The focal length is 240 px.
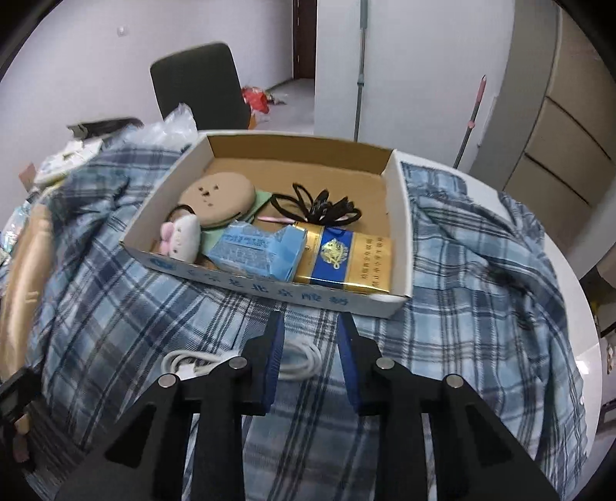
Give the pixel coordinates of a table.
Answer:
(570, 277)

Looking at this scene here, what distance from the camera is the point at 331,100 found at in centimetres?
108.5

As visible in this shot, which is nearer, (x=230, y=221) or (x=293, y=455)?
(x=293, y=455)

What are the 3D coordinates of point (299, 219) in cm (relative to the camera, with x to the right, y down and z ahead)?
(-0.7, -3.5, 21.3)

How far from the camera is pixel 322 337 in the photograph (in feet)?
0.551

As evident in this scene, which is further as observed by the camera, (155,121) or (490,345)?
(155,121)

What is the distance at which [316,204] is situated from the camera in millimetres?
195

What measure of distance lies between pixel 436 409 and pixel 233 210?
0.206 m

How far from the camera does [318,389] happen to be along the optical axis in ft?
0.474

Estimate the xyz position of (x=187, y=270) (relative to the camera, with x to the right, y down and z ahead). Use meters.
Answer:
(-0.092, 0.010, 0.167)

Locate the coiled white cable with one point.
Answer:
(212, 357)

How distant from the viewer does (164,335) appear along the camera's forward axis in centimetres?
16.0

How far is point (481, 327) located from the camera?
0.164 meters

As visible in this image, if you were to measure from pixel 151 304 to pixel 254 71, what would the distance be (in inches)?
124.51

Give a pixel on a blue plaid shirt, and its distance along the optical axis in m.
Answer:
(481, 269), 0.192 m

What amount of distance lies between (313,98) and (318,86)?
1.866m

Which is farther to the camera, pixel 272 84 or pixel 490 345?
pixel 272 84

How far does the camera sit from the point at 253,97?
6.236ft

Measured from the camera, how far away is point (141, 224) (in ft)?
0.619

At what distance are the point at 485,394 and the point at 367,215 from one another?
0.676 feet
